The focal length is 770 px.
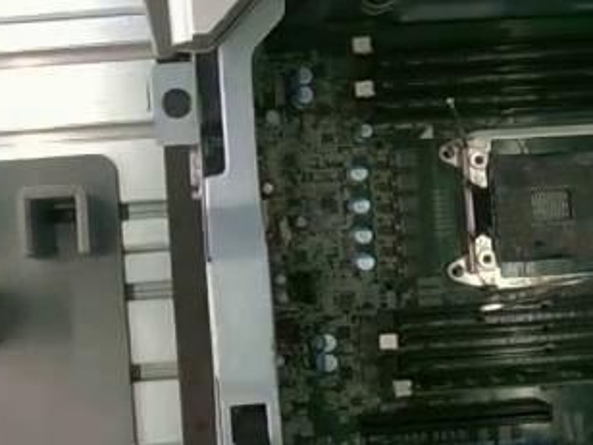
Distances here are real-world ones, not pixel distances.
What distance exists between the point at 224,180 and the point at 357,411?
0.579ft

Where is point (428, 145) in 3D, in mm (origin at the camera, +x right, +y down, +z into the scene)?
(62, -36, 371)

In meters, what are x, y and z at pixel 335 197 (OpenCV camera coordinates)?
(0.018, -0.012, 0.364)

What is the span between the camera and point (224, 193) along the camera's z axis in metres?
0.222

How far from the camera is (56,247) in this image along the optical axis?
354mm

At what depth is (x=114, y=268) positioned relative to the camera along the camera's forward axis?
36.3 centimetres

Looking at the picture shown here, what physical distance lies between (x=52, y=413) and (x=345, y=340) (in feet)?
0.472

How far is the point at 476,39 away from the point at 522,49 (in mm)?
22

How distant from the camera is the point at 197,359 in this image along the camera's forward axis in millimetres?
353

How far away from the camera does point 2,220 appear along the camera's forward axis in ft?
1.170

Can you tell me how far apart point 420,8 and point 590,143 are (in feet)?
0.340

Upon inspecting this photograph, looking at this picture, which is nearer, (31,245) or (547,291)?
(31,245)

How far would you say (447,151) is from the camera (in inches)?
14.62

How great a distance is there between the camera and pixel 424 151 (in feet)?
1.216

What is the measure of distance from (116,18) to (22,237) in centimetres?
12.6

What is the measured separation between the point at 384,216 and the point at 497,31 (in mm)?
105

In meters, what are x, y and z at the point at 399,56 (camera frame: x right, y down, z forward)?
(0.048, -0.078, 0.371)

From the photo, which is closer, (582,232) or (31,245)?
(31,245)

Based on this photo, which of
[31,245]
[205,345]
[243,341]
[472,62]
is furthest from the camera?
[472,62]

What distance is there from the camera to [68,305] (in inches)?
14.11

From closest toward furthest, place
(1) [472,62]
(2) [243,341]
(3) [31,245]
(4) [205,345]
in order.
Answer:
(2) [243,341], (3) [31,245], (4) [205,345], (1) [472,62]

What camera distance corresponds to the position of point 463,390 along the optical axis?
1.197 feet

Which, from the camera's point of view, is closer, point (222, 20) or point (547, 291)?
point (222, 20)
